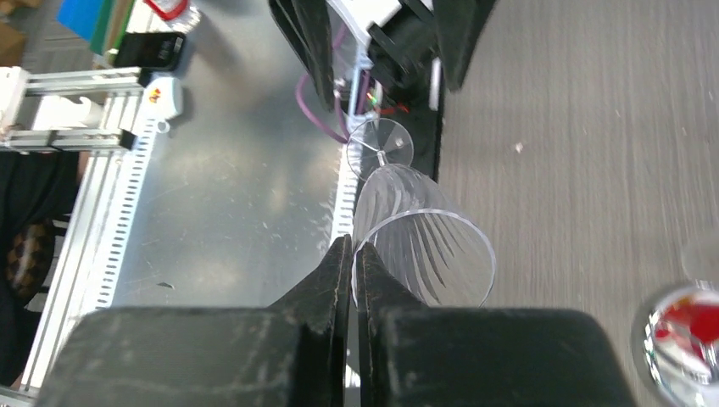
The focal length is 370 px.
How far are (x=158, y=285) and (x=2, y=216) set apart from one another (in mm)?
518

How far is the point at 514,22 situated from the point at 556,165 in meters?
0.224

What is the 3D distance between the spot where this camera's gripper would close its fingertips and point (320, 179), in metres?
0.386

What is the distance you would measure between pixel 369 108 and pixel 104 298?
49.8cm

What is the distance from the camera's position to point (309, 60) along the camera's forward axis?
0.234m

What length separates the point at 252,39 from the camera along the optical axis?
621 mm

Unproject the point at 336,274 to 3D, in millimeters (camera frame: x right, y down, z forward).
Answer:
(-7, 19, 102)

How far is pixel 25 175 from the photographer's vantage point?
2.598ft

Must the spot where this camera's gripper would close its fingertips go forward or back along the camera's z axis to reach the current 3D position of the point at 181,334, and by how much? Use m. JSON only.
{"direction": "back", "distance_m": 0.117}

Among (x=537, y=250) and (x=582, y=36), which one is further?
(x=582, y=36)

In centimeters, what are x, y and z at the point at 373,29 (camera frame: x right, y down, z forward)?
(1.3, -19.0, 39.5)

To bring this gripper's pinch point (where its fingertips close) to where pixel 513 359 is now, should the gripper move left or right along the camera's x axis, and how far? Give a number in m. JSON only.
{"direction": "right", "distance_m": 0.016}

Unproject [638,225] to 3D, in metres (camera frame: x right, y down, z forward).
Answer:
(0.325, 0.025, 0.426)

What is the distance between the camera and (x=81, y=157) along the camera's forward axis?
0.781 meters

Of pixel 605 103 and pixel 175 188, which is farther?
pixel 175 188

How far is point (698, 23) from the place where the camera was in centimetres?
46.7

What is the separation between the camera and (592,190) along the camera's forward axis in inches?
17.59

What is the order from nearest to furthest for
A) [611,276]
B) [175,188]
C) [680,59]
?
1. [611,276]
2. [680,59]
3. [175,188]

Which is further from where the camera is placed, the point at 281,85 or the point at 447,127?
the point at 281,85

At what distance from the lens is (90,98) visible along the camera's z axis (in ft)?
2.197

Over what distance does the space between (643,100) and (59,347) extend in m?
0.896

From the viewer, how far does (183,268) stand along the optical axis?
541mm

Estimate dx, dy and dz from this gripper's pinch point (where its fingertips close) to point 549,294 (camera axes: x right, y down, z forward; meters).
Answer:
(0.225, 0.089, 0.280)

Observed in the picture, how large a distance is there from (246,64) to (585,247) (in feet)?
1.862

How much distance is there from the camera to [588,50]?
49.0 cm

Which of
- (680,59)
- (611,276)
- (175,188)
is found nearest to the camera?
(611,276)

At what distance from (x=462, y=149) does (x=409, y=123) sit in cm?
8.1
